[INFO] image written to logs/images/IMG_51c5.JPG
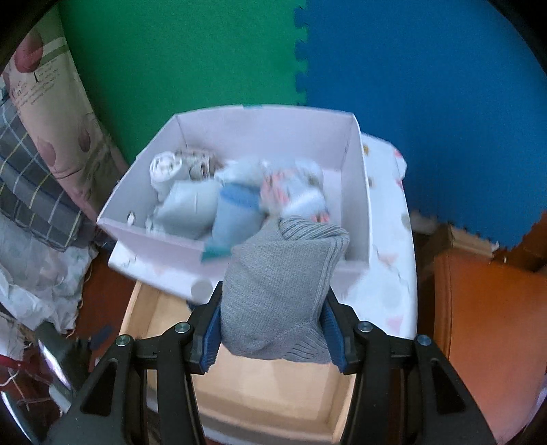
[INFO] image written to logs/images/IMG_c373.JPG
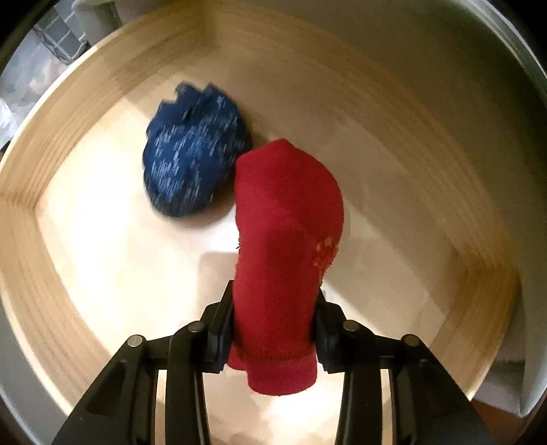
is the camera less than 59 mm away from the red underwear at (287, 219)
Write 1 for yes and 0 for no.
0
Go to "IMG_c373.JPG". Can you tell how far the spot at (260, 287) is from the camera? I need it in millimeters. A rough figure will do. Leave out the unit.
88
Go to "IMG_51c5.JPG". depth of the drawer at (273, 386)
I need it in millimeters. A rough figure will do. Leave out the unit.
301
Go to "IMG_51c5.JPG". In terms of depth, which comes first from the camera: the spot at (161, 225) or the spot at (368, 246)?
spot at (368, 246)
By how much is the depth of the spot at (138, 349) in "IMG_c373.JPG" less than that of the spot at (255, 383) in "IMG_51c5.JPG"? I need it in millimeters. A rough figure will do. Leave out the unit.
244
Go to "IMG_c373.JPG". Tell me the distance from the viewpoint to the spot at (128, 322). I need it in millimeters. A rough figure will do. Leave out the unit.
127
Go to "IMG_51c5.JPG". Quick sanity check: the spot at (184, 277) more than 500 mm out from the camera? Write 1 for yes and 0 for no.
0
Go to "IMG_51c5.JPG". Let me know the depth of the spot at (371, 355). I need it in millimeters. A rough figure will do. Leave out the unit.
58
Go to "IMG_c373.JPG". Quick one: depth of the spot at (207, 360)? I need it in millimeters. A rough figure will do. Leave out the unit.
69
